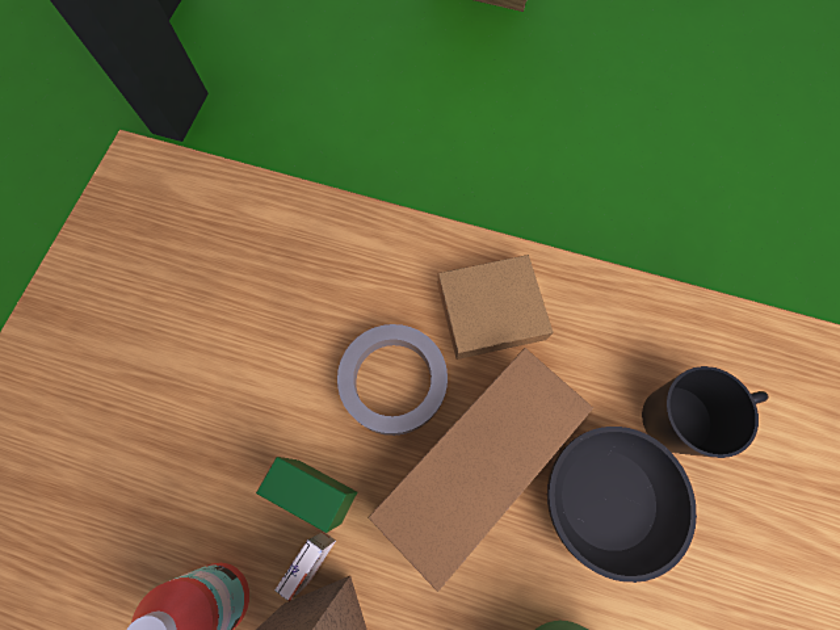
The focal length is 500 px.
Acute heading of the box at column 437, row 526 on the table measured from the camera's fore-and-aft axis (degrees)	43
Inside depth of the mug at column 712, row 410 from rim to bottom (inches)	2
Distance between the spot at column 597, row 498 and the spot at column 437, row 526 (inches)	6
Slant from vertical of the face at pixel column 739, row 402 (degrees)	5
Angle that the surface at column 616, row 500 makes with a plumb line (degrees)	90
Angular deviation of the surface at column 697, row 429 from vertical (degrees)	90
